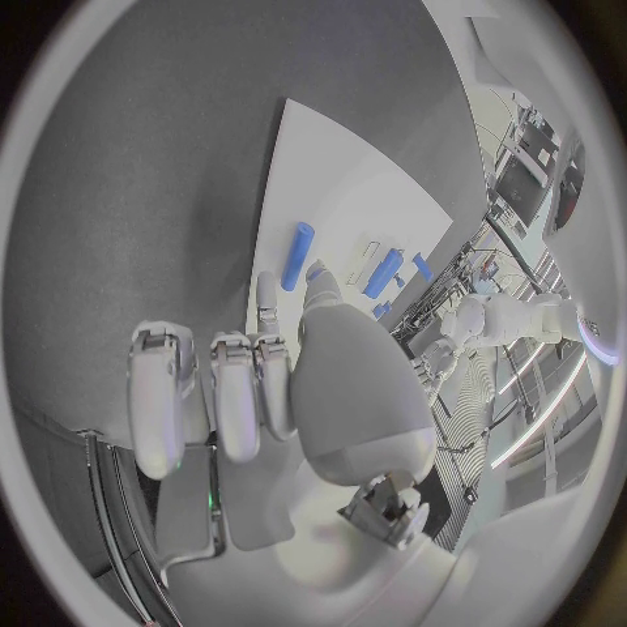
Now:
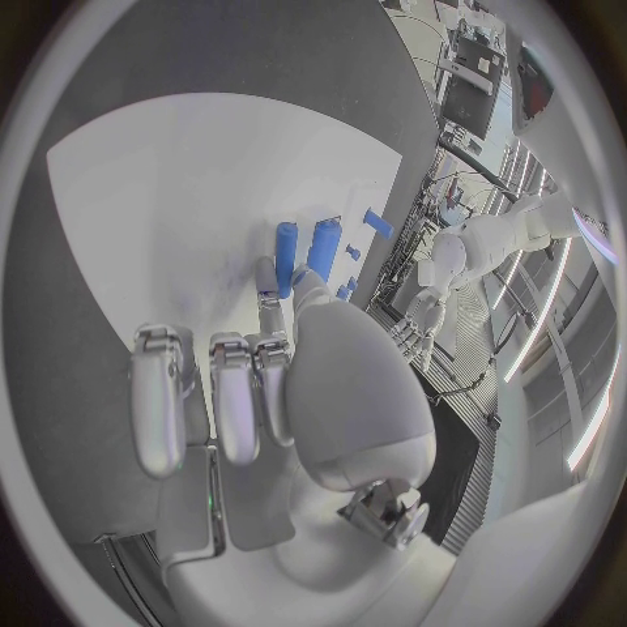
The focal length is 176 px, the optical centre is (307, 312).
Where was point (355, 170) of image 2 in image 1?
[419, 222]
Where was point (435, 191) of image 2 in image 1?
[472, 259]
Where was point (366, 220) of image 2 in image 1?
[414, 260]
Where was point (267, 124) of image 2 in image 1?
[388, 177]
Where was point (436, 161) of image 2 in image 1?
[480, 232]
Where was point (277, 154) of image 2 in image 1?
[385, 196]
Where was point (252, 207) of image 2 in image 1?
[362, 220]
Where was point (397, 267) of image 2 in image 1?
[422, 313]
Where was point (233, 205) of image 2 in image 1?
[355, 214]
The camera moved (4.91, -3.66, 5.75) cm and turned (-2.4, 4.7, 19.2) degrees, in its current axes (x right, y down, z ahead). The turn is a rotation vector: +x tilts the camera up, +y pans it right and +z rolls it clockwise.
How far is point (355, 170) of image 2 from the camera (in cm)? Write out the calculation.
Same point in image 1: (419, 222)
Lens distortion: too large to triangulate
Depth by eye ≈ 16.5 cm
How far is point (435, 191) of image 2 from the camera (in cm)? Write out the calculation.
Same point in image 1: (472, 259)
Lens distortion: too large to triangulate
Depth by eye ≈ 65.4 cm
